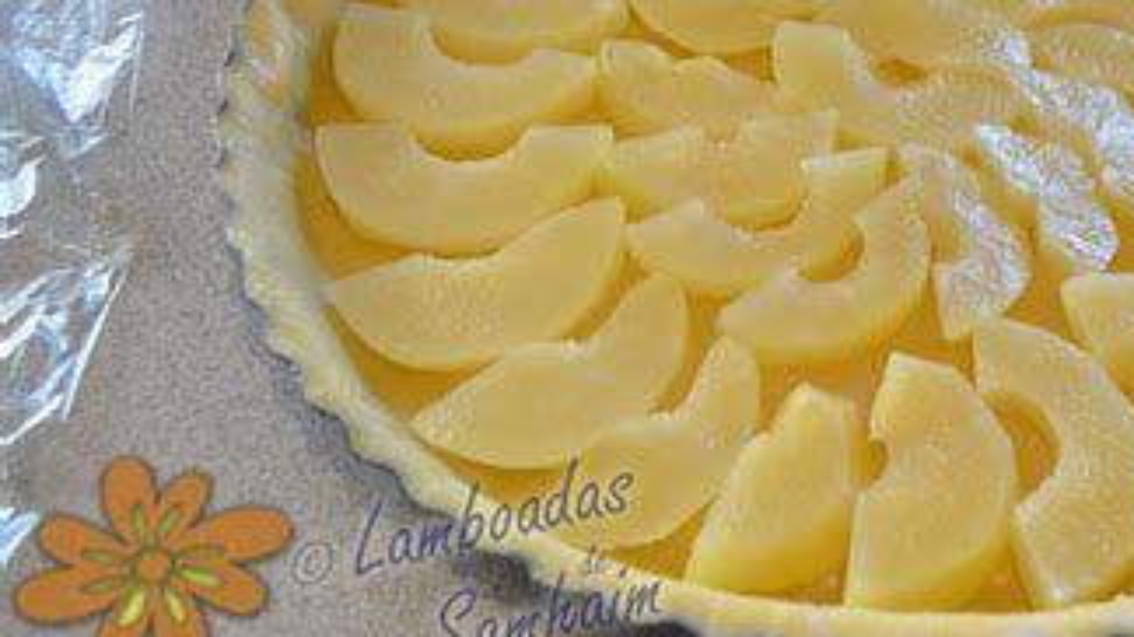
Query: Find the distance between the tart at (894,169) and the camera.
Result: ~51.9 centimeters
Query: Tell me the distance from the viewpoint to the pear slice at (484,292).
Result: ~48.5 centimeters
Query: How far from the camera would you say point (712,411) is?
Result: ~46.7 centimeters
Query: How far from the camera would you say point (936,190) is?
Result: ~50.9 centimeters
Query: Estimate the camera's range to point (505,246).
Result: ~49.7 centimeters
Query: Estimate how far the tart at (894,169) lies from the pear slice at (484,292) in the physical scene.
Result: ~9.3 centimeters
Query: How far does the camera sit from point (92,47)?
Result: ~54.3 centimeters
